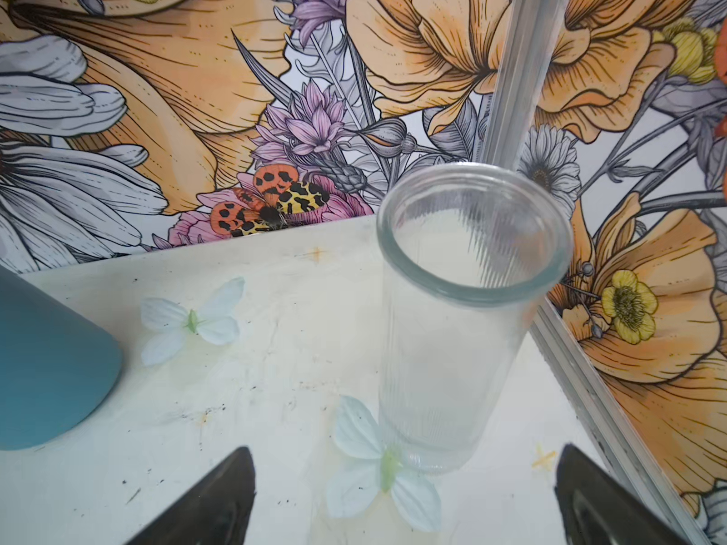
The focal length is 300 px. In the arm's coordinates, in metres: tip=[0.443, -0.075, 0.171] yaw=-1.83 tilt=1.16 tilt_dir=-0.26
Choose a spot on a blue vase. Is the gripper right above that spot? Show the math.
Blue vase: pixel (48, 358)
Where the gripper would land: (401, 518)
Offset right in the picture ≈ -0.256 m
Offset up in the picture ≈ 0.084 m
Picture right, in the arm's axes = (cos(yaw), sin(yaw)) = (cos(-1.83), sin(-1.83)) = (-0.256, -0.967)
Picture up, in the arm's axes = (-sin(yaw), cos(yaw)) = (0.967, -0.256)
Move = offset right × picture right + offset up × picture up = -0.256 × (-0.256, -0.967) + 0.084 × (0.967, -0.256) = (0.147, 0.226) m
Target = tip + move = (0.443, -0.075) + (0.147, 0.226) = (0.590, 0.151) m
Length of the move = √(0.147² + 0.226²) = 0.270 m
Lined up (within 0.02 m)? 0.270 ≥ 0.02, so no
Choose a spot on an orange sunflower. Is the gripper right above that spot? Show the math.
Orange sunflower: pixel (666, 335)
Where the gripper would land: (401, 518)
Offset right in the picture ≈ 0.223 m
Offset up in the picture ≈ 0.112 m
Picture right, in the arm's axes = (cos(yaw), sin(yaw)) = (cos(-1.83), sin(-1.83)) = (-0.256, -0.967)
Picture up, in the arm's axes = (-sin(yaw), cos(yaw)) = (0.967, -0.256)
Move = offset right × picture right + offset up × picture up = 0.223 × (-0.256, -0.967) + 0.112 × (0.967, -0.256) = (0.051, -0.244) m
Target = tip + move = (0.443, -0.075) + (0.051, -0.244) = (0.494, -0.319) m
Length of the move = √(0.051² + (-0.244)²) = 0.249 m
Lined up (within 0.02 m)? 0.249 ≥ 0.02, so no
